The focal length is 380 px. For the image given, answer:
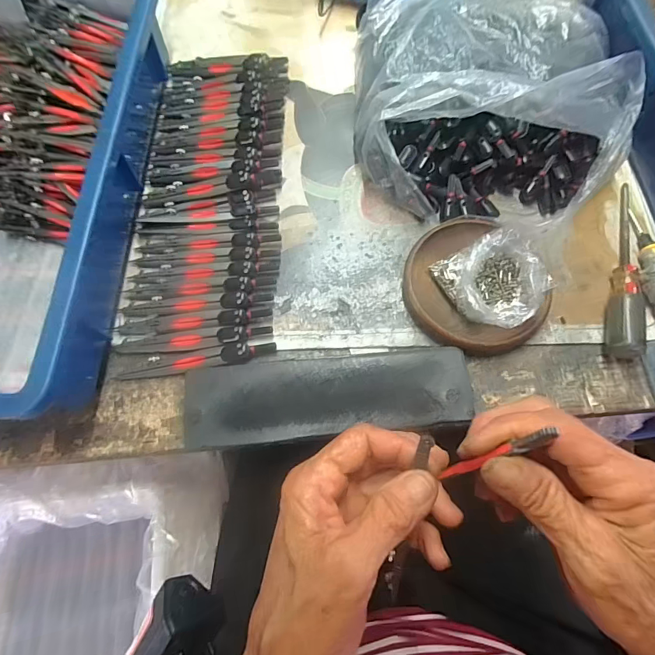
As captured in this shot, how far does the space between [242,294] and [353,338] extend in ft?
0.323

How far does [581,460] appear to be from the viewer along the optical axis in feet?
0.520

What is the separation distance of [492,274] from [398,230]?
92 millimetres

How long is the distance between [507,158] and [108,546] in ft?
2.378

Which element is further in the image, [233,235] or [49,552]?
[49,552]

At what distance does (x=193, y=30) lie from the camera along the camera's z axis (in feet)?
1.443

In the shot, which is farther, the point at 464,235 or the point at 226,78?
the point at 226,78

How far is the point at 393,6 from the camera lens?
38.7cm

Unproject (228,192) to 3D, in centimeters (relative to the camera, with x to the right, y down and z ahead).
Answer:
(-9.1, -12.4, 34.7)

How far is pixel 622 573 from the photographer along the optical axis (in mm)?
148

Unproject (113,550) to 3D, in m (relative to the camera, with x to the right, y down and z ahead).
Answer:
(-0.323, 0.337, 0.573)

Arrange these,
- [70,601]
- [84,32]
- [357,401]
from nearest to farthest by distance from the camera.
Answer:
1. [357,401]
2. [84,32]
3. [70,601]

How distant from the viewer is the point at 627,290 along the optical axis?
0.302 meters

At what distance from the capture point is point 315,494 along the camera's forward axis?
0.172m

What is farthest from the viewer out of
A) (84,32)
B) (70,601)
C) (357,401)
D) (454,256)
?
(70,601)

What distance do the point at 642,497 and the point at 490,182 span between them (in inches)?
11.08

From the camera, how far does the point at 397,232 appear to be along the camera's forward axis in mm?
349

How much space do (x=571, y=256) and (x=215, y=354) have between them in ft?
1.047

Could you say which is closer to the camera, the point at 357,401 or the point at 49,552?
the point at 357,401

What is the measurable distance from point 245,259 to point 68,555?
0.549 meters

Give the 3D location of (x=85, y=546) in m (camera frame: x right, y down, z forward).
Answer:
(-0.359, 0.325, 0.563)

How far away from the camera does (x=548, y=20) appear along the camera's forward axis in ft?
1.183

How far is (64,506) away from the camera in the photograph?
0.394 metres
